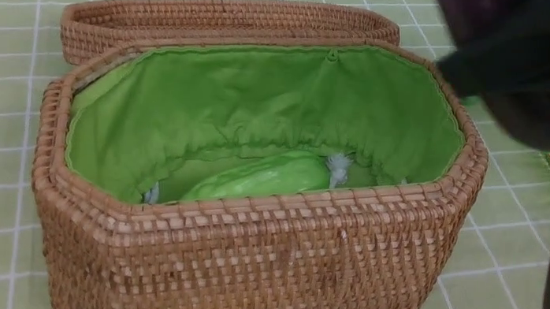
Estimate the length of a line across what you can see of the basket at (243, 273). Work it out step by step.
Actual size ≈ 24.7 cm
Opposite edges: (36, 199), (478, 193)
Apparent size = √((478 − 36)² + (199 − 193)²) = 442 px
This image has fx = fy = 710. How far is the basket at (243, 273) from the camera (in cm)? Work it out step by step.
Distance = focal length × actual size ÷ apparent size = 710 × 24.7 ÷ 442 = 39.7 cm
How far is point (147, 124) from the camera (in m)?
0.486
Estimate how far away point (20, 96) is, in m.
0.599
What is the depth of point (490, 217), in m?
0.588
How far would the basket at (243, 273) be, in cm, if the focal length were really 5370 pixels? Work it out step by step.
Distance = focal length × actual size ÷ apparent size = 5370 × 24.7 ÷ 442 = 300.1 cm
